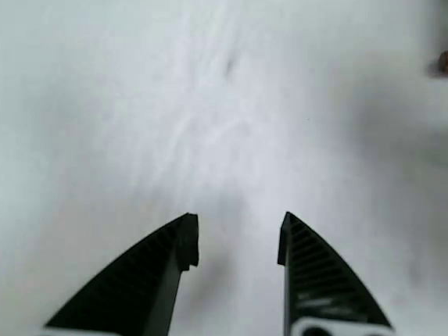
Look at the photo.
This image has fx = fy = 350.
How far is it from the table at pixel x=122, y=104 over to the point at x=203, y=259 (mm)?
Roughly 88 mm in a straight line.
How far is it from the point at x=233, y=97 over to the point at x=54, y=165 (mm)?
Roughly 94 mm in a straight line.
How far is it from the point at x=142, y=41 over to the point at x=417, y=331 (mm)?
Roughly 183 mm in a straight line.
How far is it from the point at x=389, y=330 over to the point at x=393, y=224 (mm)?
Roughly 80 mm in a straight line.
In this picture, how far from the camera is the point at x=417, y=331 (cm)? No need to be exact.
13 cm or so.
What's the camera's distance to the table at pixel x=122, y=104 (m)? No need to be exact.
Close to 0.18 m.
